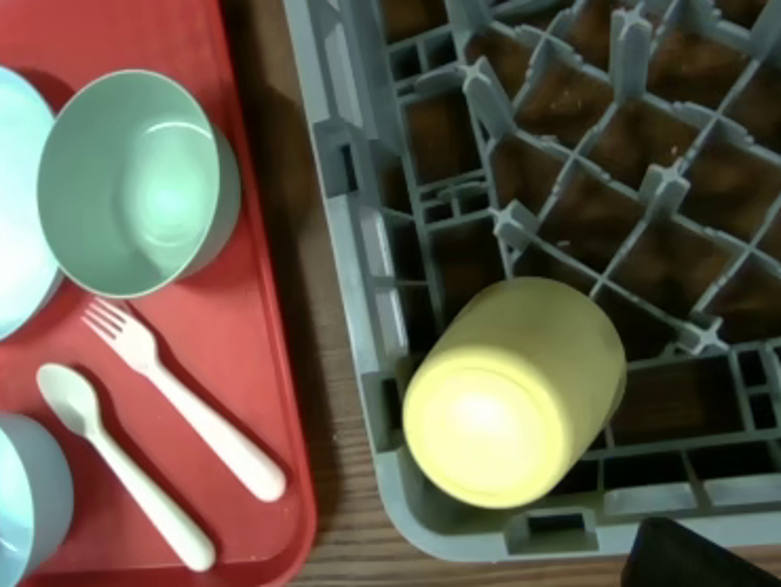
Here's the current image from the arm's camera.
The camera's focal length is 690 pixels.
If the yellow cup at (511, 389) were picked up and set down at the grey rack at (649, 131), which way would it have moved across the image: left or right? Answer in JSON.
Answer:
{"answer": "right"}
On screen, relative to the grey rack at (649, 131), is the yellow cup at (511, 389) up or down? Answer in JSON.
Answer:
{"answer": "down"}
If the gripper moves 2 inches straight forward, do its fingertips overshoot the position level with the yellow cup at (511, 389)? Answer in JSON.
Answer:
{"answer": false}
